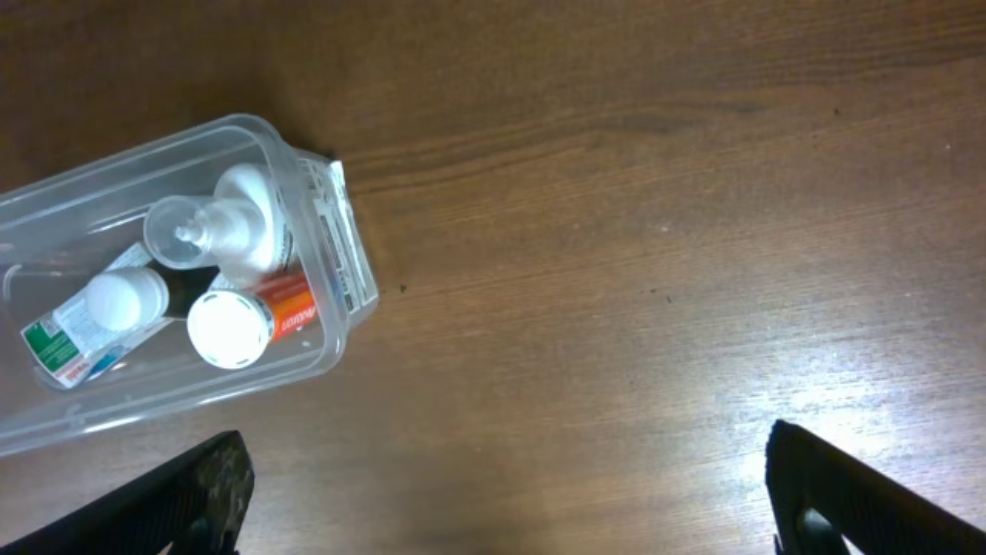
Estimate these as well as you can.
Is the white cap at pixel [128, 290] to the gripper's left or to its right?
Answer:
Left, I think.
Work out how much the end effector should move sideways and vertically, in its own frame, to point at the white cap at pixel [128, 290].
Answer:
Move the gripper 175 millimetres to the left and 35 millimetres down.
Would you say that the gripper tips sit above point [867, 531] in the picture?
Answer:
Yes.
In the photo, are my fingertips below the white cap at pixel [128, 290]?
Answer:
Yes.
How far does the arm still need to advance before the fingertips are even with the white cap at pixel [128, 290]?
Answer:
Estimated 142 millimetres.
